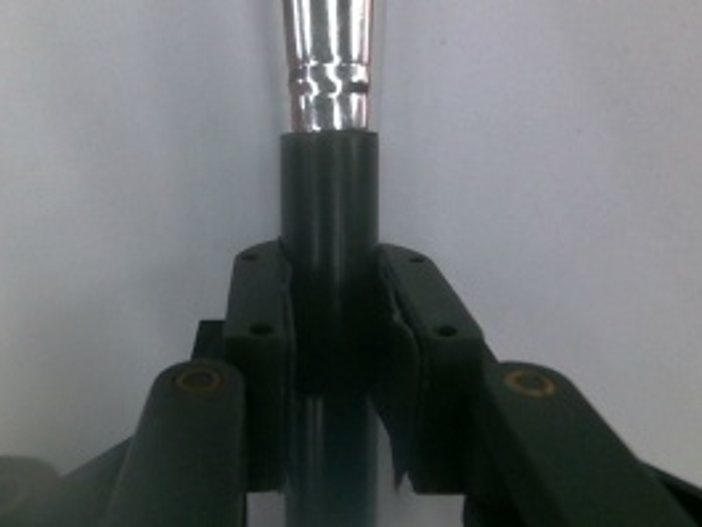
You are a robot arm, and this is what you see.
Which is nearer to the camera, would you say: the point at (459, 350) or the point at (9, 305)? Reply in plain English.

From the camera's viewpoint, the closer of the point at (459, 350) and the point at (9, 305) is the point at (459, 350).

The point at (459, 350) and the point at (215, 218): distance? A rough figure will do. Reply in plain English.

From the point at (459, 350) to the point at (215, 218) it is 2 inches.

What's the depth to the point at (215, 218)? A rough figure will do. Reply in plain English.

Along the camera's viewing axis, the point at (215, 218) is 4 inches out.

